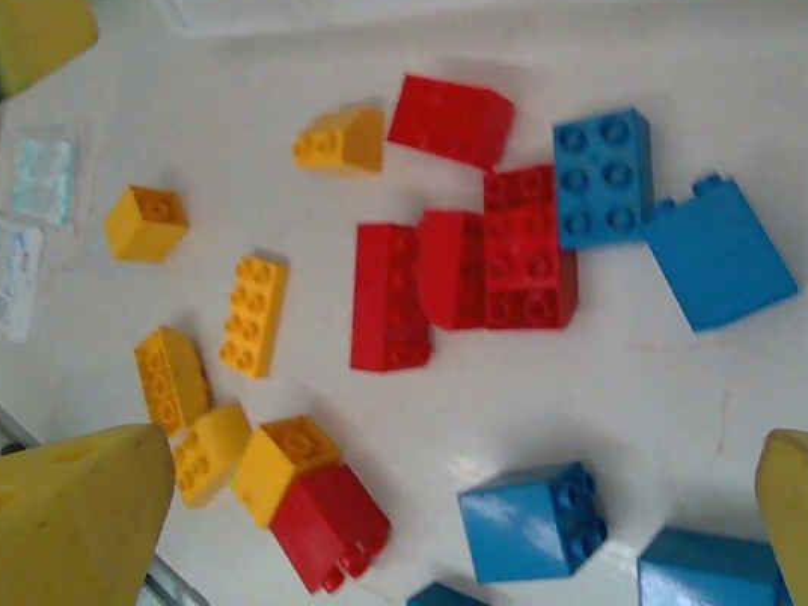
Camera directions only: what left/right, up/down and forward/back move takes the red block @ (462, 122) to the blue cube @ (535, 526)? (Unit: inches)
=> right by 1.0; down by 5.8; back by 1.7
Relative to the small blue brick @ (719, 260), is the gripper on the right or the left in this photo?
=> left
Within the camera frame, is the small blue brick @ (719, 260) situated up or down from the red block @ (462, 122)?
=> down
